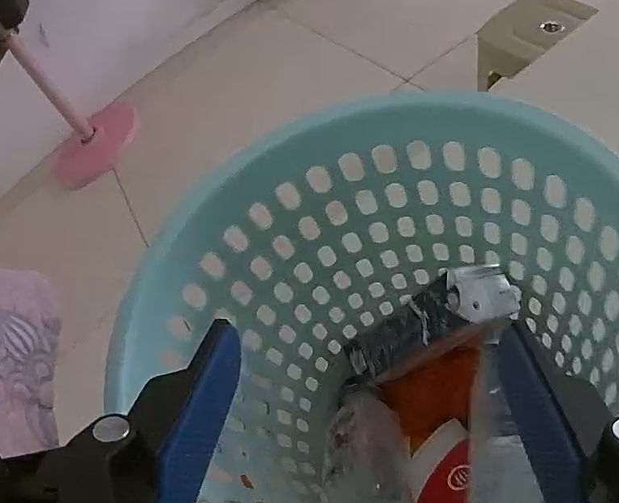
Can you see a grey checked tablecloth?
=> no
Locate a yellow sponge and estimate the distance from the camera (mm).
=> I can't find the yellow sponge in this picture.
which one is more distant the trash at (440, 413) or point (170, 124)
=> It's point (170, 124).
